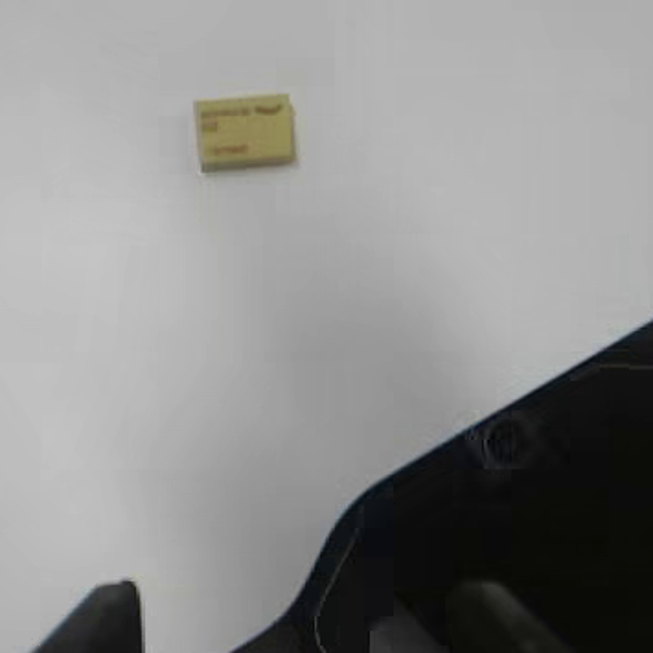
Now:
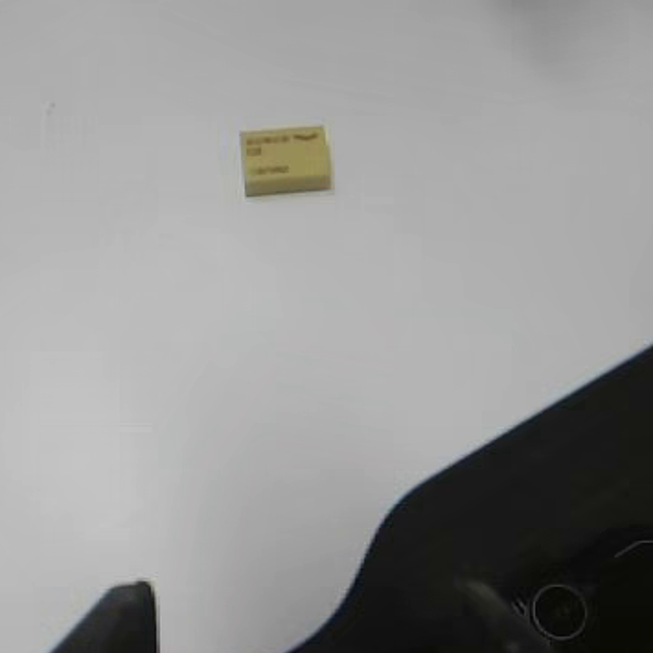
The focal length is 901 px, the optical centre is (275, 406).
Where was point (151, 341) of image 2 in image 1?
[107, 339]
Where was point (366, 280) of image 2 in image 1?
[330, 272]
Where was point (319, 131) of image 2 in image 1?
[283, 101]
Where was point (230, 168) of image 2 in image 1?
[184, 142]
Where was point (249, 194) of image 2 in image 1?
[205, 170]
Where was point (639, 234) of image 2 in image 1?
[616, 220]
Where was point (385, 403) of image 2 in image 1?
[345, 405]
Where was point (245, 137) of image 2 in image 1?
[200, 108]
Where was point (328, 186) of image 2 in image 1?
[293, 161]
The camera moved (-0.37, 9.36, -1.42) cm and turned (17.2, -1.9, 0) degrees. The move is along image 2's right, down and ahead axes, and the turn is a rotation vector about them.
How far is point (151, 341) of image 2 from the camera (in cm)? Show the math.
Same point in image 1: (107, 339)
Lens distortion: small
With the camera's turn undone = (107, 339) rotated by (-17.2, 1.9, 0) degrees = (134, 613)
Parallax in y = 613 − 341 = 272 px
Pixels from centre = 613 − 406 = 207 px
Depth = (focal length × move down − pixels from centre × move ahead) / parallax = (901 × 9.36 − 207 × (-1.42)) / 272 = (8433.36 − (-293.94)) / 272 = 8727.3 / 272 = 32.1 cm
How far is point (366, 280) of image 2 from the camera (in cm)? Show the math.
Same point in image 1: (330, 272)
Lens distortion: small
With the camera's turn undone = (330, 272) rotated by (-17.2, 1.9, 0) degrees = (360, 545)
Parallax in y = 545 − 280 = 265 px
Pixels from centre = 545 − 406 = 139 px
Depth = (focal length × move down − pixels from centre × move ahead) / parallax = (901 × 9.36 − 139 × (-1.42)) / 265 = (8433.36 − (-197.38)) / 265 = 8630.74 / 265 = 32.6 cm
